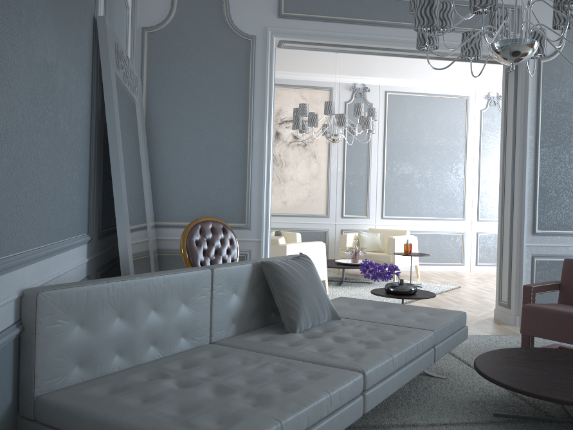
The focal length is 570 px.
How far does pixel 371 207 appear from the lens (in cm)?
814

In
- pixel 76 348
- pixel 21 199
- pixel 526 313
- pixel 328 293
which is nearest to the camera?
pixel 21 199

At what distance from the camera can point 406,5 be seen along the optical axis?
438cm

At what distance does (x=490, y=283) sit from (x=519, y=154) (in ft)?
9.60

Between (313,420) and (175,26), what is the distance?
3.28 m

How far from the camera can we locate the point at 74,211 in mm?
2379

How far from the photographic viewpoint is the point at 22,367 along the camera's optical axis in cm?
172

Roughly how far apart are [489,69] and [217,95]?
450 centimetres

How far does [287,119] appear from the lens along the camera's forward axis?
7.94m

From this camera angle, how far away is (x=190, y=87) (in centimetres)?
418

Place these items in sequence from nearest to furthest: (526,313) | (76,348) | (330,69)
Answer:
(76,348) → (526,313) → (330,69)

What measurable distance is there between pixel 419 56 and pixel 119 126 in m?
2.77

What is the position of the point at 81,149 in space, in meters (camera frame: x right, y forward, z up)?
(-0.88, 2.48, 0.28)

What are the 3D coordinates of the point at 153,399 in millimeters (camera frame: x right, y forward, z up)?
(-388, 1687, -539)

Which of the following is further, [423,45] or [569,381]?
[423,45]

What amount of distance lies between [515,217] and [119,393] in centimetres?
375

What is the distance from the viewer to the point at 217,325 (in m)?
2.40

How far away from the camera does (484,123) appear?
328 inches

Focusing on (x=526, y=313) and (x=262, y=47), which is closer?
(x=526, y=313)

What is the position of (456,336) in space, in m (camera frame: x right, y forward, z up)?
(0.90, 2.99, -0.64)

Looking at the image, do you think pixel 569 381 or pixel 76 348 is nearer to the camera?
pixel 76 348

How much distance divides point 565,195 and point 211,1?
3.20 m

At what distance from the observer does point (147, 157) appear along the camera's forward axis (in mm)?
4013
